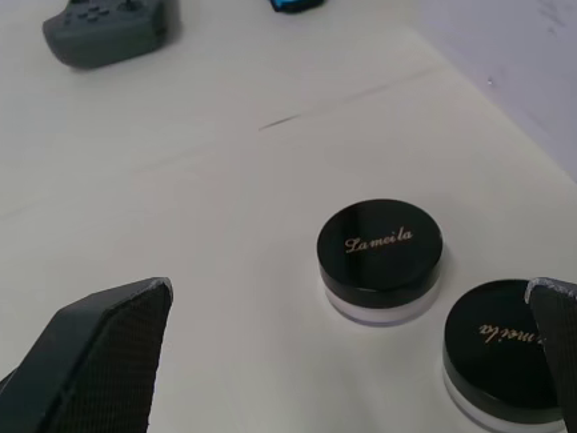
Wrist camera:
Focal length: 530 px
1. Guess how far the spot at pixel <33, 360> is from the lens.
65 millimeters
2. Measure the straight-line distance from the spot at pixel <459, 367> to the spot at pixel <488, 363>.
10 millimeters
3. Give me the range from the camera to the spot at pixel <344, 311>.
221 millimeters
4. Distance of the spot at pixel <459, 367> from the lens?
175 millimeters
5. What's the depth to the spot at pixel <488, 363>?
174 millimeters
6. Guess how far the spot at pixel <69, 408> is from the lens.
60 millimeters
